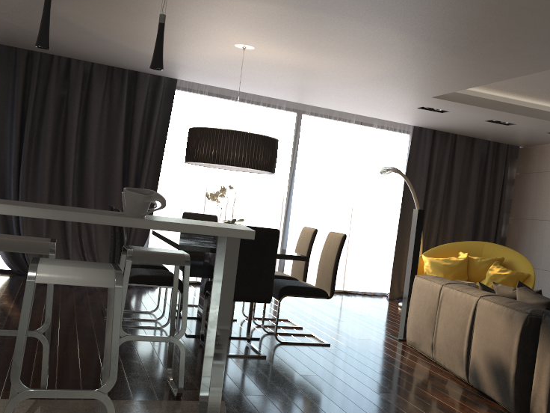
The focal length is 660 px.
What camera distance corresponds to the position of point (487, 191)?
32.4 ft

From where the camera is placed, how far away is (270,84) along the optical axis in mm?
7475

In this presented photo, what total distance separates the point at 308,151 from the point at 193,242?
13.4ft

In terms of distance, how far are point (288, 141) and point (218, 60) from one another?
8.52ft

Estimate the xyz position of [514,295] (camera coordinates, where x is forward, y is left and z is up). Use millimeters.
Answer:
(4746, -1764, -652)

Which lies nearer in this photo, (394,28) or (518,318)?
(518,318)

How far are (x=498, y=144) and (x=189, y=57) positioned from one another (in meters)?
5.47

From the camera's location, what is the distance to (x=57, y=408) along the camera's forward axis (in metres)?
3.32

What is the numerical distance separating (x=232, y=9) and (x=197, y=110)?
3.77 m

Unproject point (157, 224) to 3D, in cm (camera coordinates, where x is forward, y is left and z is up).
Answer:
(293, 52, -8)

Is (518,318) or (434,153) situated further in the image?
(434,153)

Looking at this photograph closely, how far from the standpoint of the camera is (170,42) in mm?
6071

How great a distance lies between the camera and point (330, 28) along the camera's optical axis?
193 inches

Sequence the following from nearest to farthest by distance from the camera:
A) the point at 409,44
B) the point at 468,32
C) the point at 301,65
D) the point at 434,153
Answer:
1. the point at 468,32
2. the point at 409,44
3. the point at 301,65
4. the point at 434,153

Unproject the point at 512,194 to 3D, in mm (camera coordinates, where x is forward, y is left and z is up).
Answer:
(10124, -3723, 195)

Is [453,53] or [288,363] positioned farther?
[453,53]

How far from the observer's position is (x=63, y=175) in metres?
7.69

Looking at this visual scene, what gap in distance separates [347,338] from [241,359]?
156cm

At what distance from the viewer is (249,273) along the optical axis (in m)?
4.84

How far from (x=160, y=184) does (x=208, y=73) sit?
1.72 meters

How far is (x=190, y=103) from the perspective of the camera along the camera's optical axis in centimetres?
847

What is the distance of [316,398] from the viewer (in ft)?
13.0

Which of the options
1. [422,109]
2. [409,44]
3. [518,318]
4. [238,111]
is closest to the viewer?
[518,318]
